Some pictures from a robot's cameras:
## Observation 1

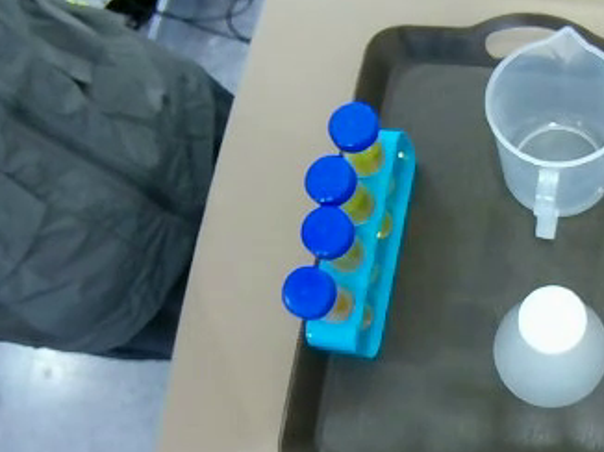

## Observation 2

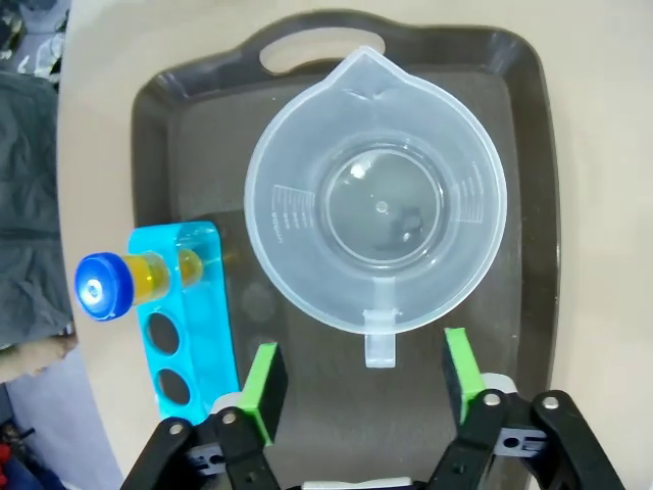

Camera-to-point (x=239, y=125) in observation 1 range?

around 0.63 meters

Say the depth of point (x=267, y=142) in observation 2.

around 0.13 meters

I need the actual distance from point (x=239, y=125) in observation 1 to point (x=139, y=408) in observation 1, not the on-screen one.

around 1.19 meters

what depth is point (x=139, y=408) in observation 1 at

around 1.63 meters

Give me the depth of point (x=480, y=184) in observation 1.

around 0.53 meters

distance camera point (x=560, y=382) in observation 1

around 0.40 meters

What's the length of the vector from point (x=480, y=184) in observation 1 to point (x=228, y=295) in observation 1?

around 0.23 meters

